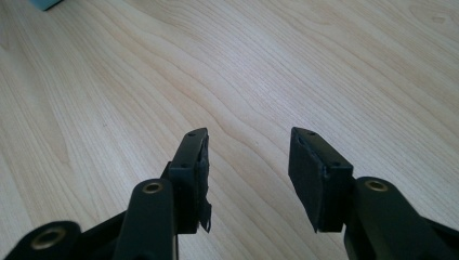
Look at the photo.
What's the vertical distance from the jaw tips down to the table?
2.2 in.
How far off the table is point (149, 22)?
0.0 in.
